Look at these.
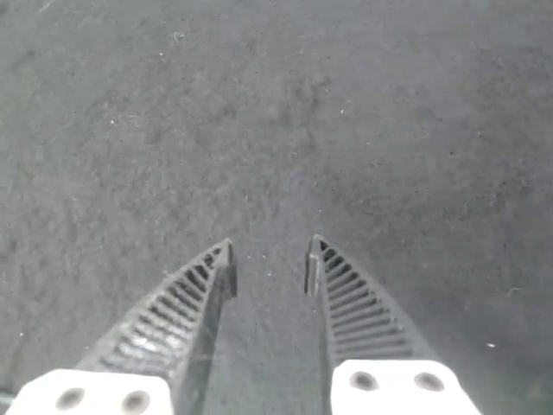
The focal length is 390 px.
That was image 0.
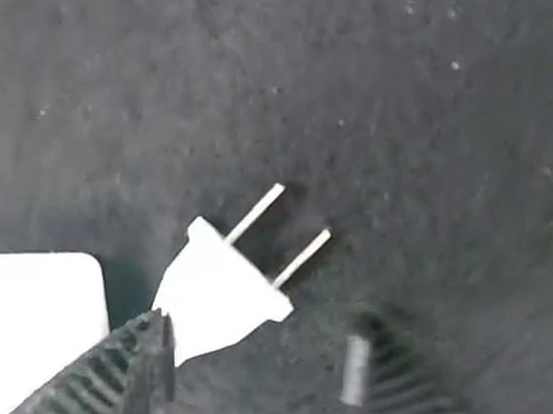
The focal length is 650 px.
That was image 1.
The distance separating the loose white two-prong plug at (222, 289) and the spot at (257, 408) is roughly 0.029 m.
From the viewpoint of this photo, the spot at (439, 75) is 0.117 m away.
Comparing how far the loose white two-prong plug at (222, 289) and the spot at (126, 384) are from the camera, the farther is the loose white two-prong plug at (222, 289).
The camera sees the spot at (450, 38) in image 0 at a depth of 0.183 m.
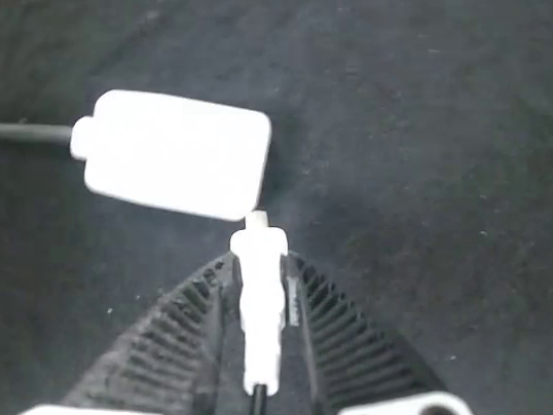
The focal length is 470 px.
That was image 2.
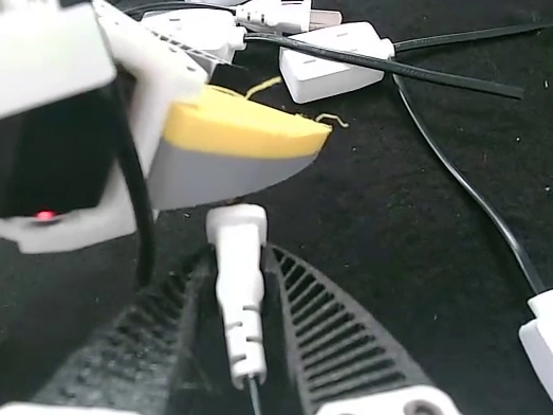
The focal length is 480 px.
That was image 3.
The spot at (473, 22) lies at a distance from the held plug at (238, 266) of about 0.225 m.
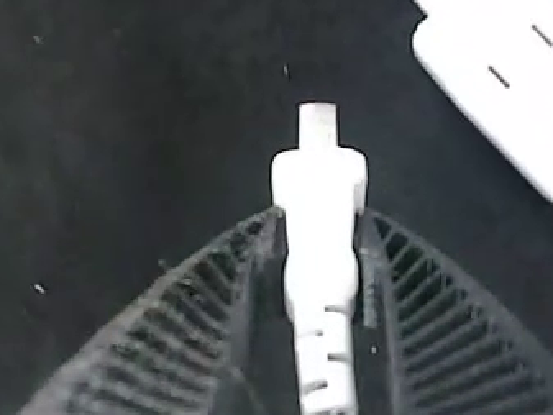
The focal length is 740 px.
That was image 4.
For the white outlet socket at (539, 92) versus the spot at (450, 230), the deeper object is the spot at (450, 230).
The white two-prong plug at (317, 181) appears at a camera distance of 0.127 m.
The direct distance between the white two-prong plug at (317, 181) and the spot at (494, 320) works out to 0.041 m.
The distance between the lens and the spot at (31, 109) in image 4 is 0.182 m.
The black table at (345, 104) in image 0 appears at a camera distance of 0.188 m.
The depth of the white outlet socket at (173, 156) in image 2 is 0.134 m.
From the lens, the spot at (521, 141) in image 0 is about 0.166 m away.
